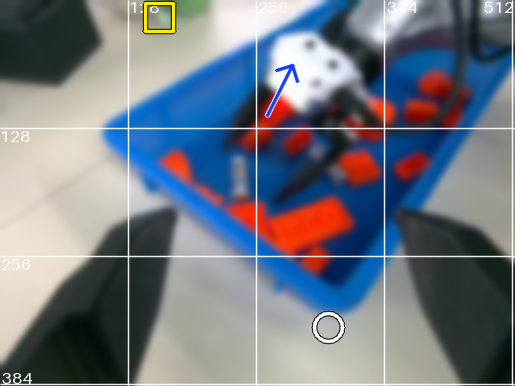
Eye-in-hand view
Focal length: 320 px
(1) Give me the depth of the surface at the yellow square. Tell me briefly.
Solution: Somewhere near 0.475 metres.
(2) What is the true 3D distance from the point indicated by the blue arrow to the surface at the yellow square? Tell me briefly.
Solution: It comes to 0.379 metres.
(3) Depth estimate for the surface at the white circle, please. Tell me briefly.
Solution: About 0.204 metres from the camera.
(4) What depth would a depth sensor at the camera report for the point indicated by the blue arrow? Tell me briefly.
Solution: Looks like 0.190 metres.
